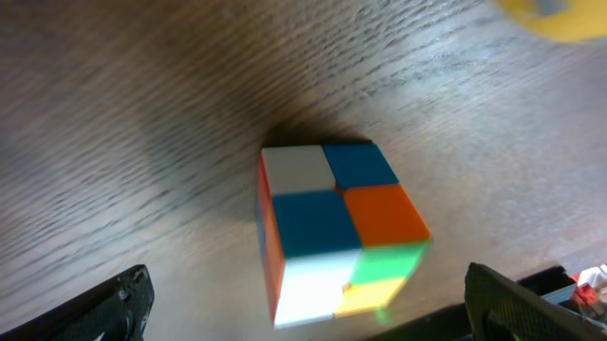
> In the camera image, which way should you move to go from the colour cube at pixel 344,233 toward the toy, left or right?
Right
> Shifting the toy which way, left or right in the camera view, would widen the horizontal gap between it and the colour cube at pixel 344,233?
Right
> Suppose the image is rotated 180 degrees. Which of the colour cube at pixel 344,233 or the toy would end up nearer the bottom edge?
The toy
